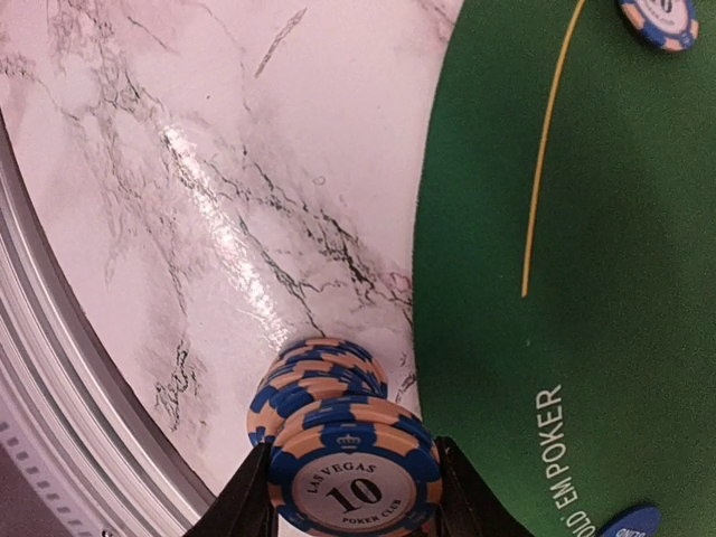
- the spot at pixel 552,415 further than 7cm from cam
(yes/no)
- Yes
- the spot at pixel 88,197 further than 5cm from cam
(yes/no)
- Yes
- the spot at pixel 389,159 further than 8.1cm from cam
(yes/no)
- Yes
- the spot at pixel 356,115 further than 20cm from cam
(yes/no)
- No
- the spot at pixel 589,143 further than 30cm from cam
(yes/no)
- No
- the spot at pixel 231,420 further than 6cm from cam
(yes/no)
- Yes
